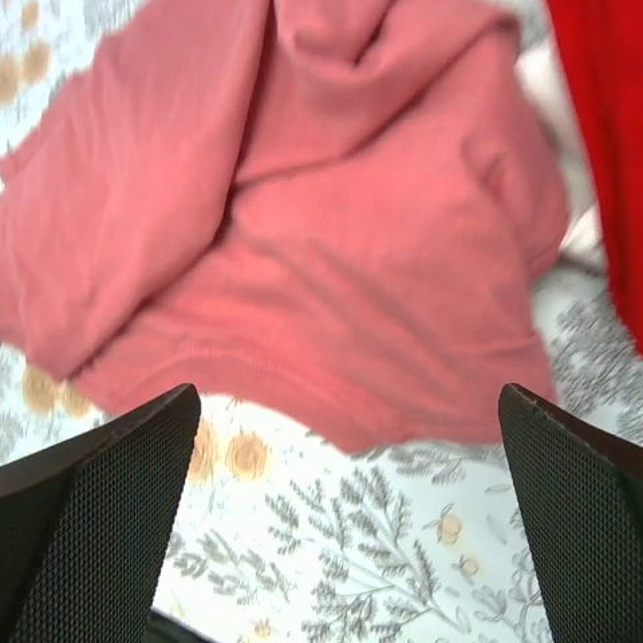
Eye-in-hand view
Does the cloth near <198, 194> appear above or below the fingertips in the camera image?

above

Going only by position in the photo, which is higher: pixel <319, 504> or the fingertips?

the fingertips

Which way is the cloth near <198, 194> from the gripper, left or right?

left

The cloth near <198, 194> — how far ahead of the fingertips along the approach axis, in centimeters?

14.8

